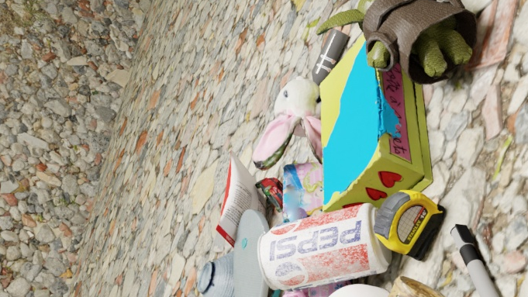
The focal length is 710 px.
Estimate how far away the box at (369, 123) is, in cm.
85.7
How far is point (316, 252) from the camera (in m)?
0.756
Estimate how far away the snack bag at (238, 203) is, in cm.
112.5
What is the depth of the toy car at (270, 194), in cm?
111.8
